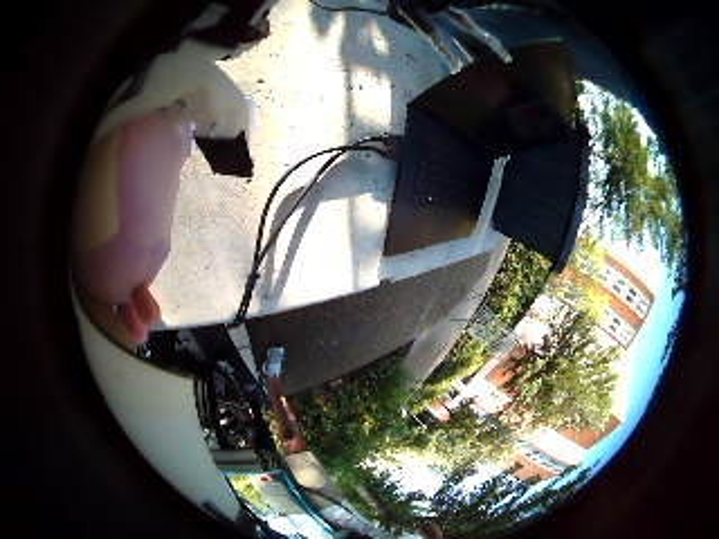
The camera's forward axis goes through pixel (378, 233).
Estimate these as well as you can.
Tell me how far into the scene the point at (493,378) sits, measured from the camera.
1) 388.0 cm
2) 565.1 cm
1
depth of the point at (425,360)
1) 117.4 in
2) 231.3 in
1
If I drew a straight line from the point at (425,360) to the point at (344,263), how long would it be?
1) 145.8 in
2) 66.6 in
1
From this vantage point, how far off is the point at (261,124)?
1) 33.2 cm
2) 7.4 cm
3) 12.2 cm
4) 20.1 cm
3
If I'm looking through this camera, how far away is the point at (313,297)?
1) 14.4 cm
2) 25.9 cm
2
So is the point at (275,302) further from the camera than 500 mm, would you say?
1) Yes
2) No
2
